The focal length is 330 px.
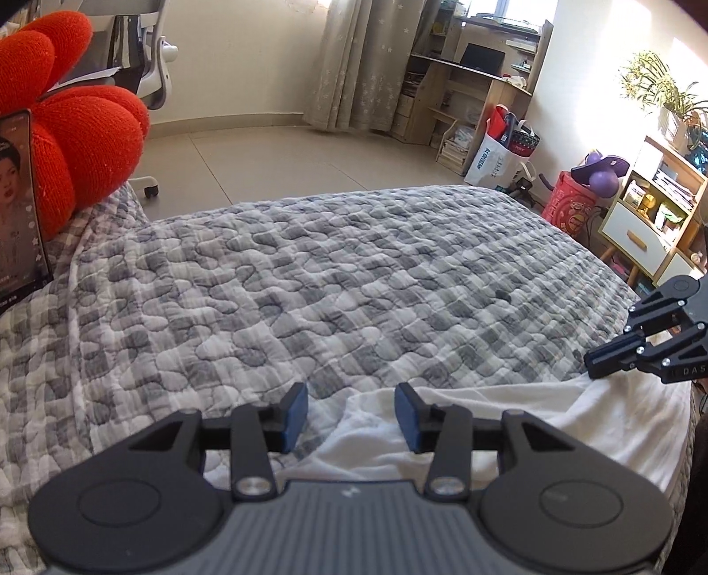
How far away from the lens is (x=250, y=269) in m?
0.241

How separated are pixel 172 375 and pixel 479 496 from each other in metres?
0.164

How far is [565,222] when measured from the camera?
146.9 cm

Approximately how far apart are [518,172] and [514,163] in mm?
88

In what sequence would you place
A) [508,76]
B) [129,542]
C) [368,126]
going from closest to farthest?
[129,542]
[508,76]
[368,126]

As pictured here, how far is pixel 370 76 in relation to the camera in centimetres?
182.4

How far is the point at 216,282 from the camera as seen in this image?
8.80 inches

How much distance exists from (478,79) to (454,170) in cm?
77.6

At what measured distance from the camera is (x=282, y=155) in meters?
1.572

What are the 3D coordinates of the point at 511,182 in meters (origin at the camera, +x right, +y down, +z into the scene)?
(0.983, -0.786, 1.726)

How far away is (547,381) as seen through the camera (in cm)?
21.0

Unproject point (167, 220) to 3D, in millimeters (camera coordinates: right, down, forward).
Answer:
(-168, -84, 263)

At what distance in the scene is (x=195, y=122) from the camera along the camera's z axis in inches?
65.33

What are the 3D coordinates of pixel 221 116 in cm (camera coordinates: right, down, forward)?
(-82.0, -124.9, 173.8)

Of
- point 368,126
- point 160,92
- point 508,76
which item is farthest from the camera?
point 368,126

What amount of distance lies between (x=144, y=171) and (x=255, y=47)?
3.671 ft

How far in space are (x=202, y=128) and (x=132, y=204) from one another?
1.767 metres

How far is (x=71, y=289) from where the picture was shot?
0.588 feet

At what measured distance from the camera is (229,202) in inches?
44.23

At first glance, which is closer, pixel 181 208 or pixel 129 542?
pixel 129 542

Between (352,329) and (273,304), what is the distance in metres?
0.056

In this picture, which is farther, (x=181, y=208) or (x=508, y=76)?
(x=508, y=76)
